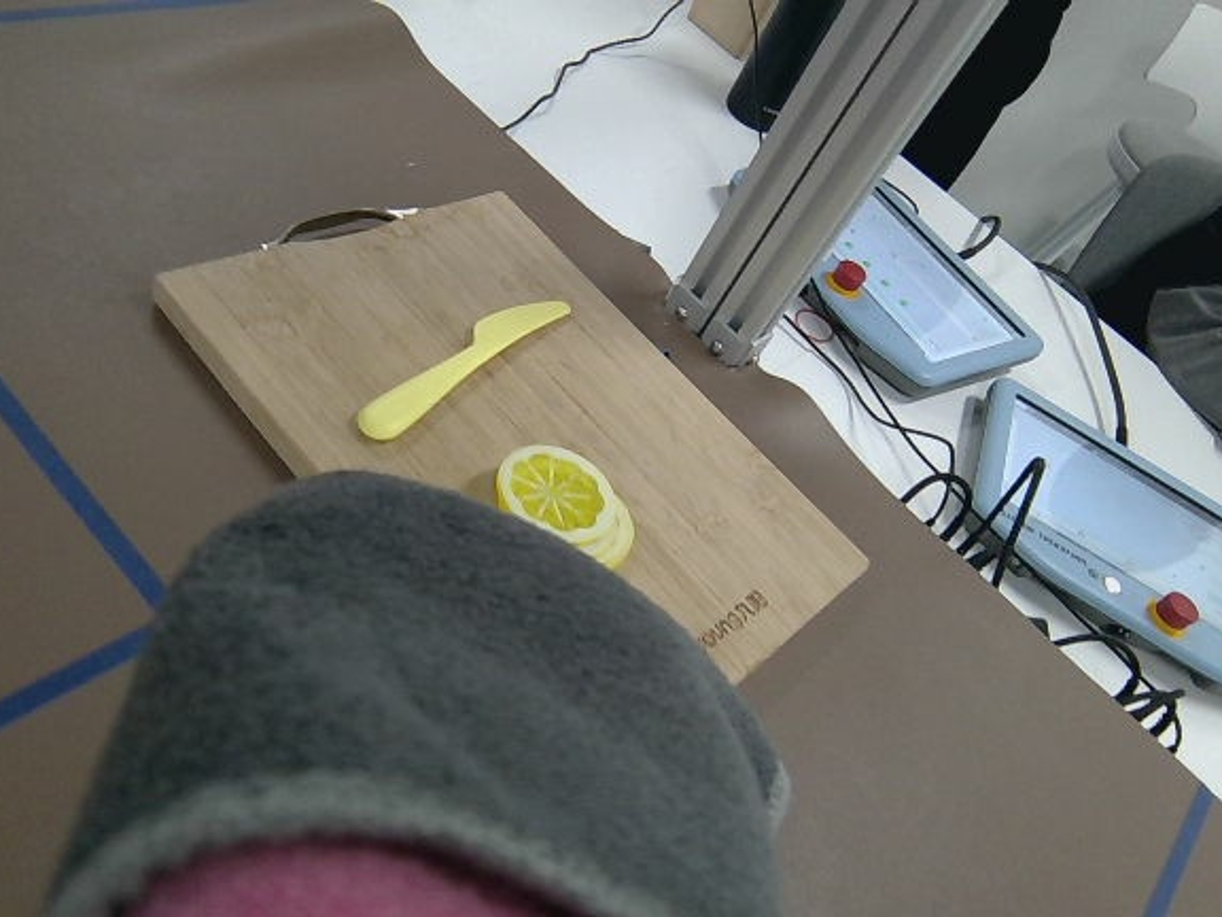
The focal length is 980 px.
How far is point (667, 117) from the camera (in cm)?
104.5
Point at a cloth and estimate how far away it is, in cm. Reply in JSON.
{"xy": [382, 659], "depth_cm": 12.0}
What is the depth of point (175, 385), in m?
0.462
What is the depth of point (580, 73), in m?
1.032
